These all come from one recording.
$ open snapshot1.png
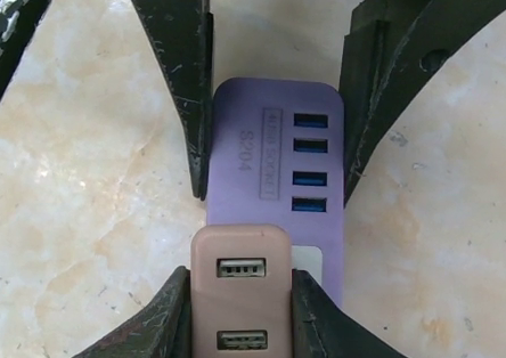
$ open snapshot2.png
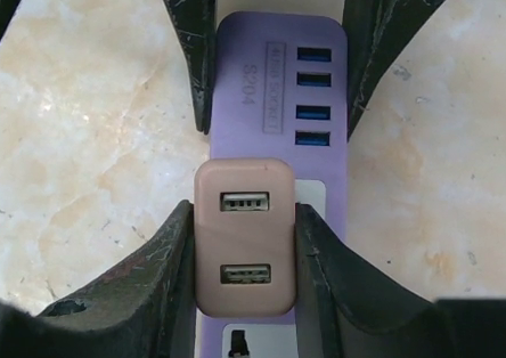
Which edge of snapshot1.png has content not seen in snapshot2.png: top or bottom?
top
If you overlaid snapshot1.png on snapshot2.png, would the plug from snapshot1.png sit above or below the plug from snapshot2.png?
below
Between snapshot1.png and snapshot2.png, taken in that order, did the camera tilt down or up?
down
